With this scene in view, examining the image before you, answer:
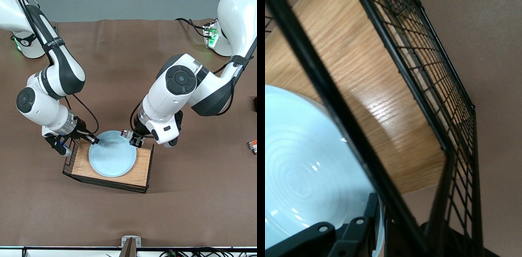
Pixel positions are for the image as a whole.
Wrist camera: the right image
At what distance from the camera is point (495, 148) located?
27.6 centimetres

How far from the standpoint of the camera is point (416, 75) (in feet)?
0.382

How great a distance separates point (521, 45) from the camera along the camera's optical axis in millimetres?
229

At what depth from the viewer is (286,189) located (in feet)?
0.683

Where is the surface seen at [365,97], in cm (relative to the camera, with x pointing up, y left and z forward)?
(2.1, 1.9, 14.2)

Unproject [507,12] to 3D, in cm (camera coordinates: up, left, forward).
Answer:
(12.8, -12.5, 22.4)

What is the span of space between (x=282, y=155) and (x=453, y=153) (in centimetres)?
16.6

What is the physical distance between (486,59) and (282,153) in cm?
24.6

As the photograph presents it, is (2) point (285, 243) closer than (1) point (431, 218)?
No

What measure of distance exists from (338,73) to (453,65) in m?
0.169

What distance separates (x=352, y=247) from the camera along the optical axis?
0.289 feet

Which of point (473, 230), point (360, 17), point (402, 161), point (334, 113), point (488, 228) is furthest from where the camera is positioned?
point (488, 228)

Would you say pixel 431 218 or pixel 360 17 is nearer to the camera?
pixel 431 218

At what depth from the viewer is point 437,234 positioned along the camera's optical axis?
67 mm

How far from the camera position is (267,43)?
156 mm

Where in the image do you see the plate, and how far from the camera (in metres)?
(282,171), 0.201 metres

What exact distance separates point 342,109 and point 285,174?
0.173 meters

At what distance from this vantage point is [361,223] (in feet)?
0.380
